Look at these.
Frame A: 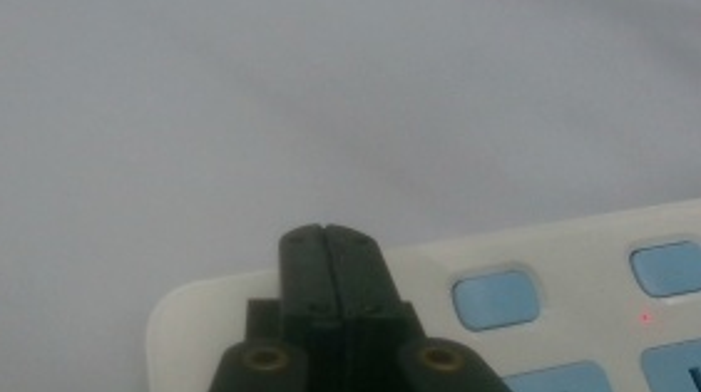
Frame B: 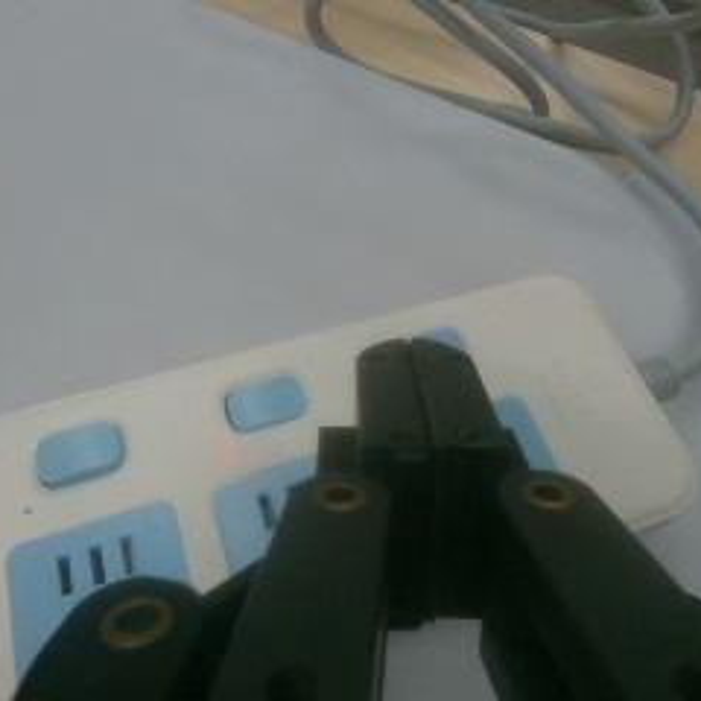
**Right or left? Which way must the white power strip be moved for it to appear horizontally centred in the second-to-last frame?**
Left

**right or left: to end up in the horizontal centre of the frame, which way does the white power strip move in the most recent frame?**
Right

